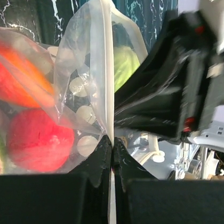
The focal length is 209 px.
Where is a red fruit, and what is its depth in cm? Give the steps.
Pixel: (40, 140)
Edges: (21, 167), (52, 120)
Size in pixels = √((52 - 21)² + (167 - 120)²) = 56 px
Physical size ≈ 6.3 cm
Distance from the camera = focal length × physical size / size in pixels = 209 × 6.3 / 56 = 23.5 cm
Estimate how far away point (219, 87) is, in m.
0.153
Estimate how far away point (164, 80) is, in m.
0.154
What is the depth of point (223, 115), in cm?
75.3
